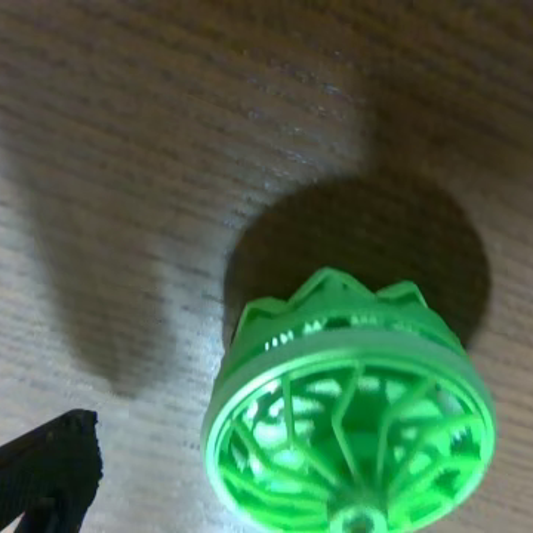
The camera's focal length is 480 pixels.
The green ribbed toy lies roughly 2cm from the fingertips.
